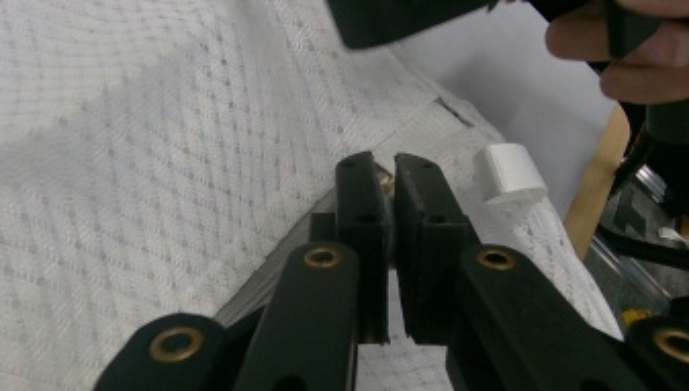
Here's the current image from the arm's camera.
- further back: the spot at pixel (626, 134) or the spot at pixel (97, 21): spot at pixel (626, 134)
- the spot at pixel (315, 162) depth estimate (millimetres): 169
- spatial distance the spot at pixel (3, 332) to the spot at pixel (97, 21) (millimetres): 106
- the spot at pixel (630, 35) / the spot at pixel (645, 228) distance (millimetres): 1595
- sensor-to-spot at pixel (645, 228) distance (millimetres): 1433
- the spot at pixel (3, 332) distance from viewpoint (millimetres): 112
